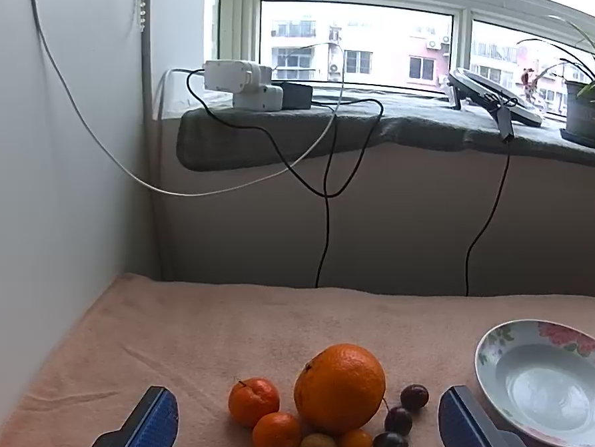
Prompt: To move the floral plate at (551,379) off the picture by the shortest route, should it be slid left or right?
Response: right

Prompt: To reach the floral plate at (551,379) from the image centre, should the gripper move towards or away from the image's right edge?
Response: towards

